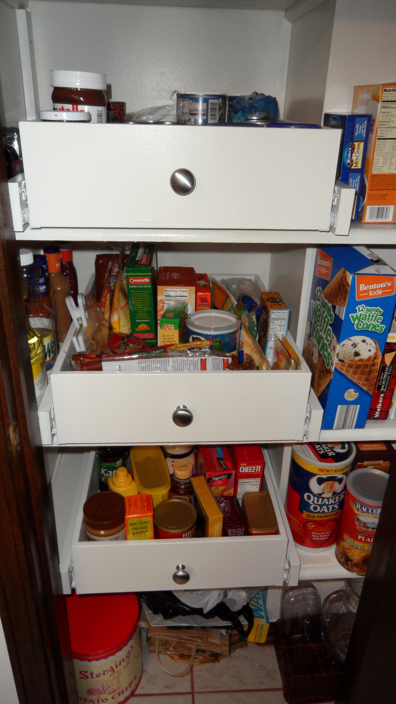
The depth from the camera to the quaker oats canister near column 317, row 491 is 1.35m.
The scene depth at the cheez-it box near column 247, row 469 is 1.39m.
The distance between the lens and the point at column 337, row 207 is 1.08m.
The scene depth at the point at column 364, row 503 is 1.32m.
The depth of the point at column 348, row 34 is 1.12m.
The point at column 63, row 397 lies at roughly 1.12m from the camera.
